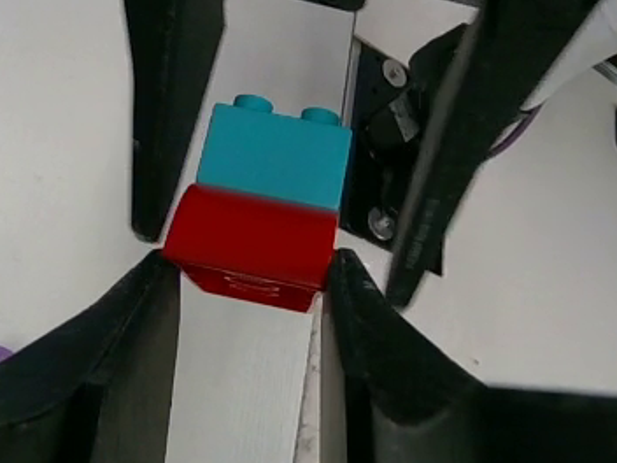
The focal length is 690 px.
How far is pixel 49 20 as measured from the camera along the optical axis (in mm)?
459

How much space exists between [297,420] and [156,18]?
0.390 metres

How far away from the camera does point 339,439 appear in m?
0.096

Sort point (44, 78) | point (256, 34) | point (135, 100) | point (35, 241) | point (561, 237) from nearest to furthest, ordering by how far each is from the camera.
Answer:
1. point (135, 100)
2. point (35, 241)
3. point (44, 78)
4. point (256, 34)
5. point (561, 237)

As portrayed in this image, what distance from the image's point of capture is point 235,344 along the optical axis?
18.49 inches

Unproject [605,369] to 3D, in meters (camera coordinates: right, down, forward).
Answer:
(0.299, 0.138, 0.718)

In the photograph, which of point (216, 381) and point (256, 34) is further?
point (256, 34)

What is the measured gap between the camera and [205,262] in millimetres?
127

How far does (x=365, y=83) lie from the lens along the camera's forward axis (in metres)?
0.625

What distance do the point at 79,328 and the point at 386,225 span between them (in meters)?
0.494

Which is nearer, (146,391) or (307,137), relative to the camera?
(146,391)

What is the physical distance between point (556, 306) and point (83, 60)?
506 mm

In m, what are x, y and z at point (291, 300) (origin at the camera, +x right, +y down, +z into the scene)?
(-0.004, 0.014, 0.144)

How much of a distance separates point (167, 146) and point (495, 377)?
1.725 ft

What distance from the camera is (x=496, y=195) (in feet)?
2.306

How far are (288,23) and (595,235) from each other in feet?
1.413

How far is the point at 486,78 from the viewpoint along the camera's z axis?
13.2 centimetres

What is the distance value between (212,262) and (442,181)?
0.050 m

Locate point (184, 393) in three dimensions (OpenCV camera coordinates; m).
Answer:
(-0.079, 0.102, 0.437)

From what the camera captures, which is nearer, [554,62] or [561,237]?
[554,62]

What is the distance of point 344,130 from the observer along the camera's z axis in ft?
0.485

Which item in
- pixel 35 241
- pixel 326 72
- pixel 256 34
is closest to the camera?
pixel 35 241

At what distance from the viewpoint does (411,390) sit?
0.257ft
